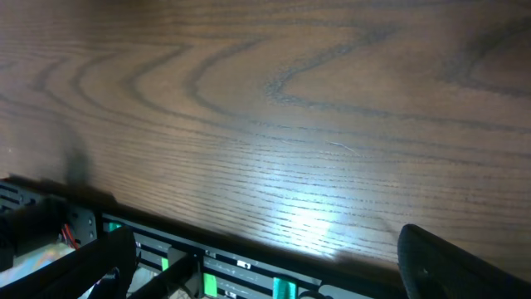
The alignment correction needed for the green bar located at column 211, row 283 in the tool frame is 6 cm left and 19 cm down.
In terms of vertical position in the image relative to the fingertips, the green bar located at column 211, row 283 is further down.
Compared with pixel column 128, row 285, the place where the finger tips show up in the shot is higher.
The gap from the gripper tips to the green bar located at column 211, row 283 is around 24 cm.
